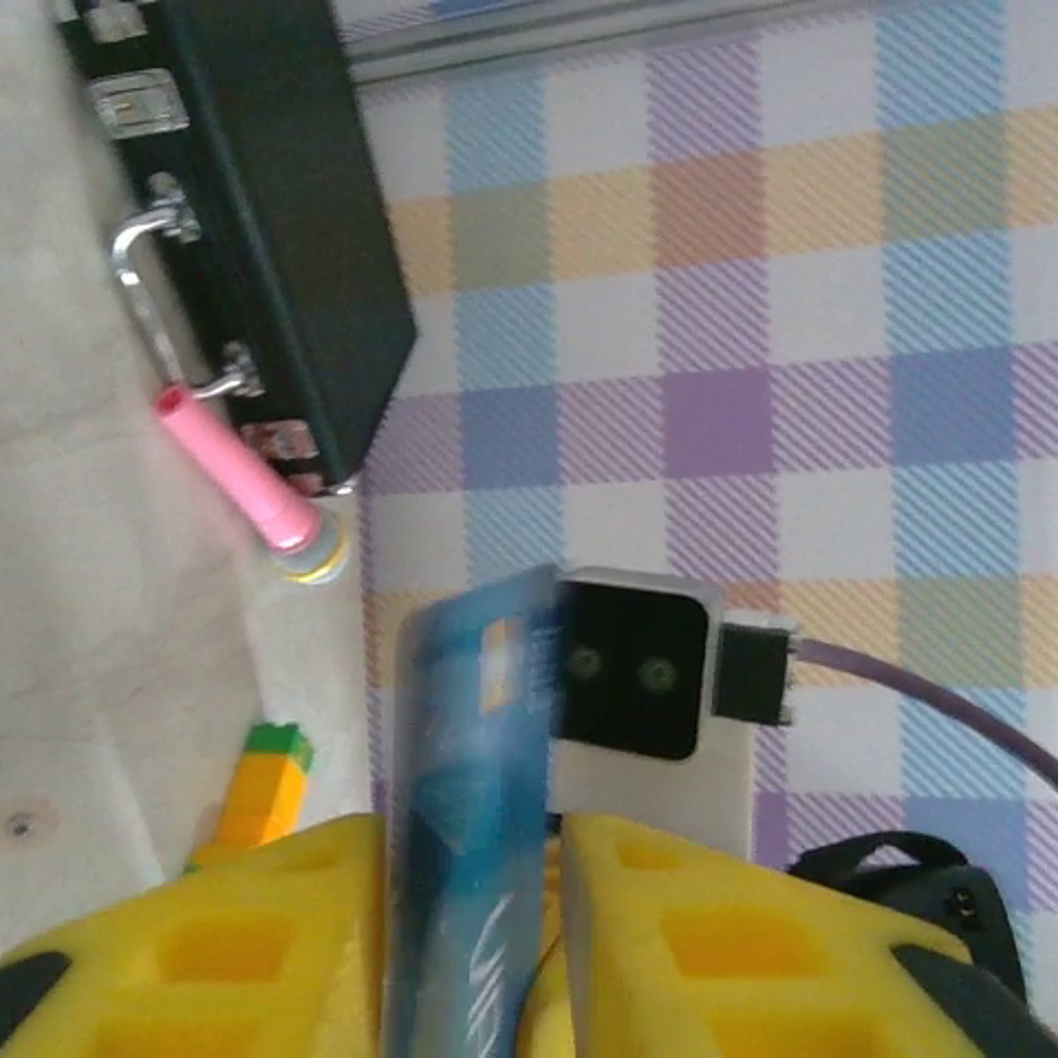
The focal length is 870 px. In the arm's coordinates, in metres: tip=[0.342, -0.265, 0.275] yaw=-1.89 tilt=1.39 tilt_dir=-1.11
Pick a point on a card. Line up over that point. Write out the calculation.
Card: pixel (474, 772)
Spot straight below the gripper: left of the picture
Offset right in the picture ≈ -0.011 m, after correcting for the viewing angle (in raw pixels, the point is right of the landing spot)
Offset up in the picture ≈ 0.009 m
Picture right, in the arm's axes = (cos(yaw), sin(yaw)) = (cos(-1.89), sin(-1.89)) = (-0.314, -0.949)
Picture up, in the arm's axes = (-sin(yaw), cos(yaw)) = (0.949, -0.314)
Move = offset right * picture right + offset up * picture up = -0.011 * (-0.314, -0.949) + 0.009 * (0.949, -0.314) = (0.012, 0.008) m
Goal = tip + move = (0.342, -0.265) + (0.012, 0.008) = (0.354, -0.257) m
Length of the move = sqrt(0.012^2 + 0.008^2) = 0.014 m
Already lined up (within 0.02 m)? 0.014 < 0.02, so yes
